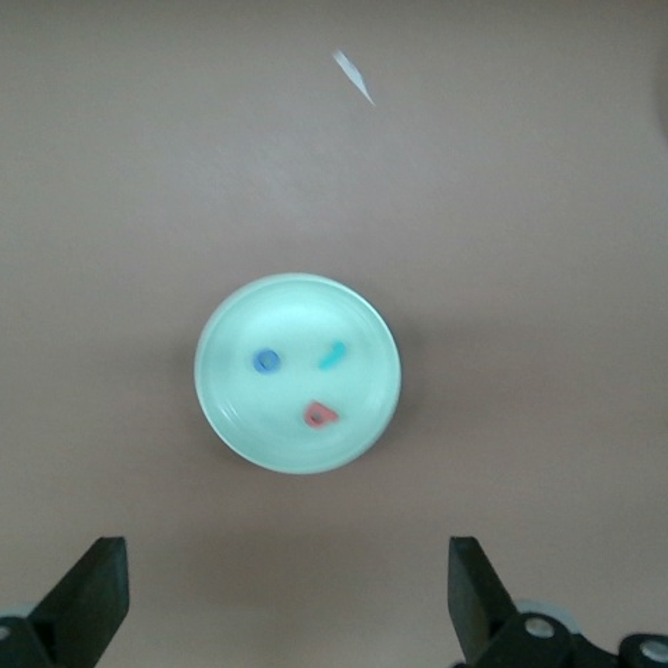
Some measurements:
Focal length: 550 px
How far does the hand need to go straight ahead to be even with the green plate seen at (299, 423) in cm? Leave out the unit.
38.7

